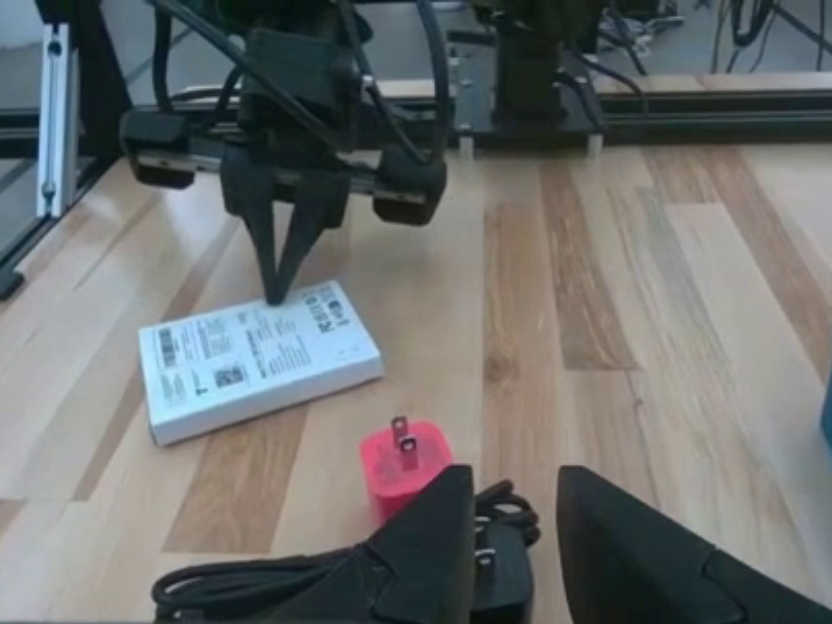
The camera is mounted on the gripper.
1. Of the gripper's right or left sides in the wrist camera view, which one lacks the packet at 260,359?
Right
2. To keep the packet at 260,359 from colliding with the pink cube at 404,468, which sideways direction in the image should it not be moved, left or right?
Right
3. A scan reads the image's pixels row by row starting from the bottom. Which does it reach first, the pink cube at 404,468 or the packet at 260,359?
The pink cube
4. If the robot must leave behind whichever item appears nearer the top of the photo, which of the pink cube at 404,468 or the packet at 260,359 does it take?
The pink cube
